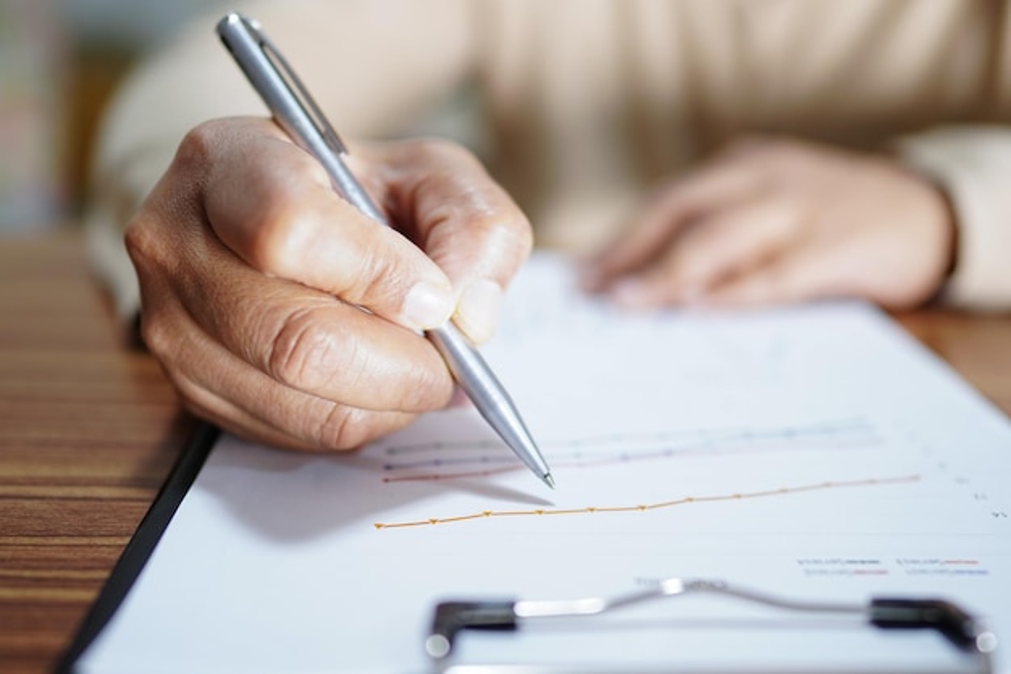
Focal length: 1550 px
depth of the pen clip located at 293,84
35.6 centimetres

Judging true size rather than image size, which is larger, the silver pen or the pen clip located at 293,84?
the silver pen

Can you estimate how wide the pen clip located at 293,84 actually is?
0.3 centimetres

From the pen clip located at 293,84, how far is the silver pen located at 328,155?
2.4 centimetres

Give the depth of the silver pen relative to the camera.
34.3 centimetres

